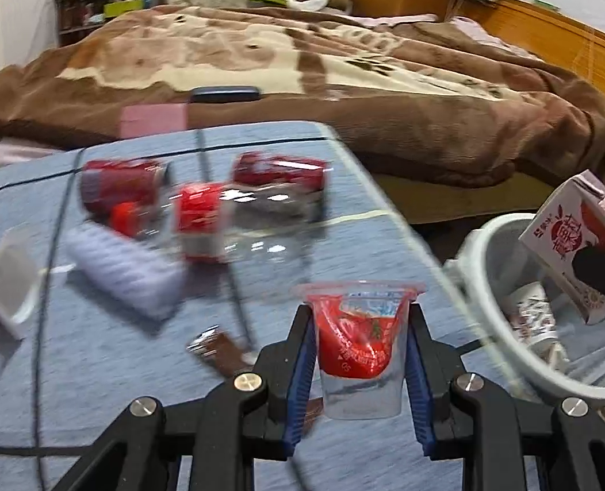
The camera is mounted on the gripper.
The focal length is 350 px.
point (x=116, y=263) z distance from camera: 224mm.
point (x=510, y=24) z distance from camera: 1349mm.
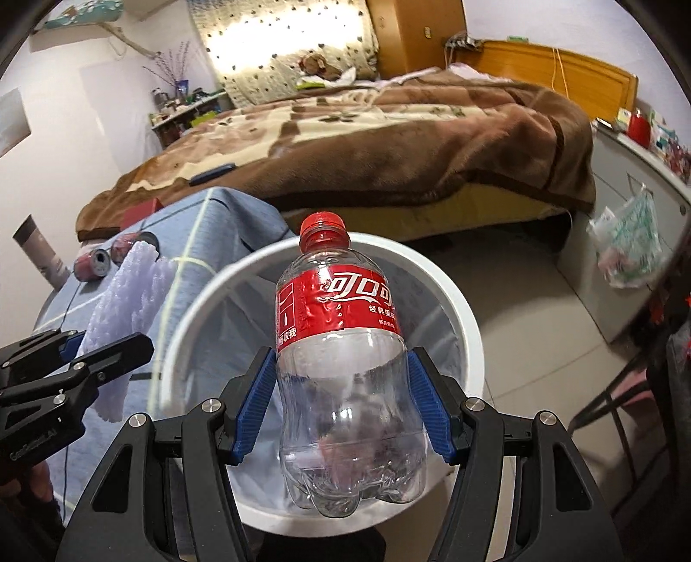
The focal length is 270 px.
point (x=257, y=91) z distance from camera: 1901mm.
point (x=195, y=196) z distance from camera: 408mm.
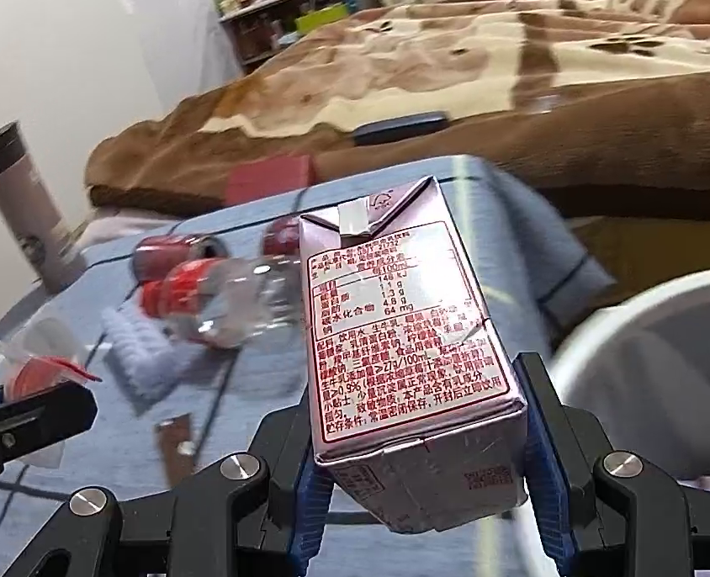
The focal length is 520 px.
point (x=625, y=404) z distance from camera: 253mm.
point (x=74, y=156) z distance from camera: 1453mm.
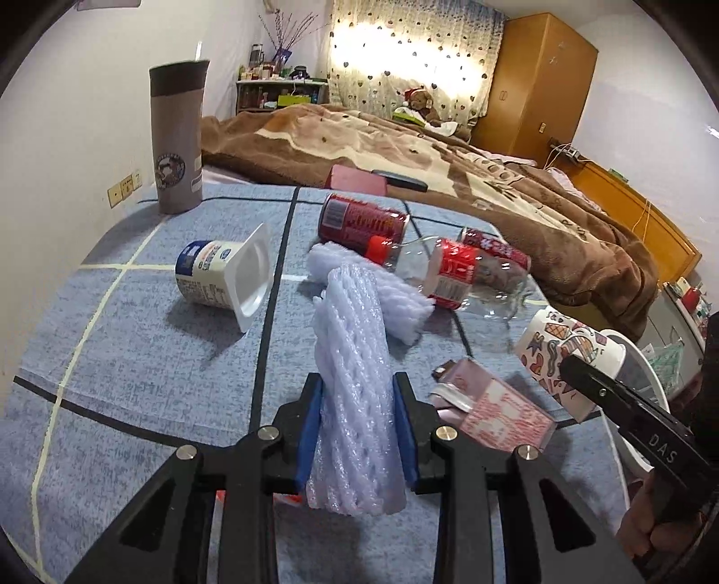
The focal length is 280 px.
point (x=340, y=538) z distance from camera: 108mm.
point (x=510, y=215) z distance from camera: 599mm.
